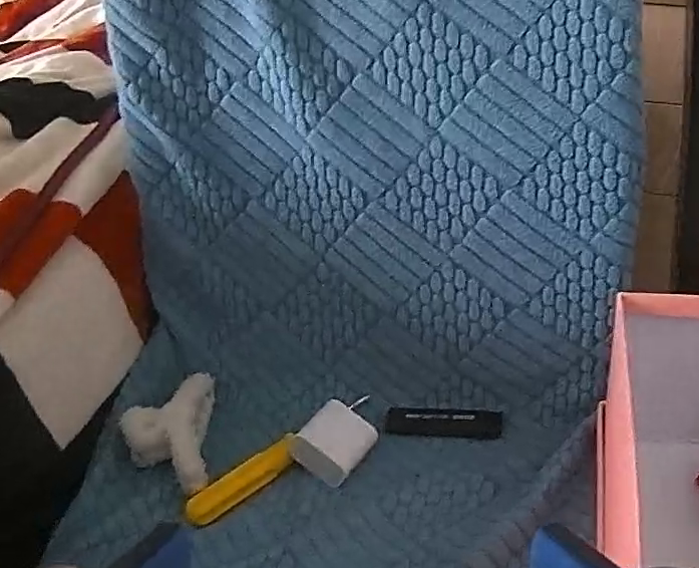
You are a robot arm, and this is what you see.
Depth of the spot at pixel (100, 160) from the viewer, in centimeters? No need to be exact.
Answer: 53 cm
Compute the depth of the spot at pixel (276, 327) in camera coordinates. Report lengths in centimeters. No need to be exact.
Answer: 53 cm
Where along the depth axis is the spot at pixel (298, 501), counting from the camera, in centimeters? No need to be exact.
Answer: 46 cm
